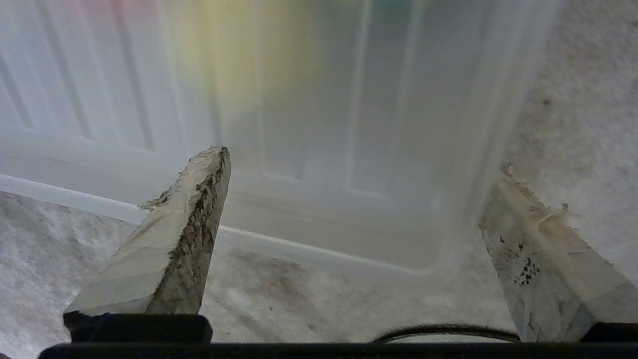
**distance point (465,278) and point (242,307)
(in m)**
0.232 m

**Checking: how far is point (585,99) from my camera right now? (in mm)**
152 mm

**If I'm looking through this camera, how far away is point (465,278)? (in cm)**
23.5 cm

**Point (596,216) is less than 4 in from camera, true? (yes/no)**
no

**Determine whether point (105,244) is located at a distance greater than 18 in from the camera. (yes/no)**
no

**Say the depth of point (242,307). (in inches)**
13.7 in

